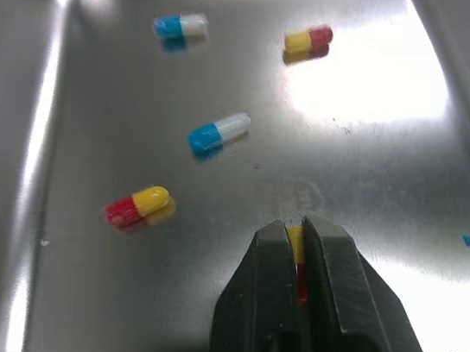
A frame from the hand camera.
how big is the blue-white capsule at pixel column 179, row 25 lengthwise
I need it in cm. About 2 cm.
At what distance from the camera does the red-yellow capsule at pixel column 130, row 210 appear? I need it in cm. About 11 cm.
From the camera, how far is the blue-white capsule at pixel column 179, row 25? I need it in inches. About 6 in.
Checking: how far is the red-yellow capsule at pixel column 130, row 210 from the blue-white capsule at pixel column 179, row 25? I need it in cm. About 8 cm.
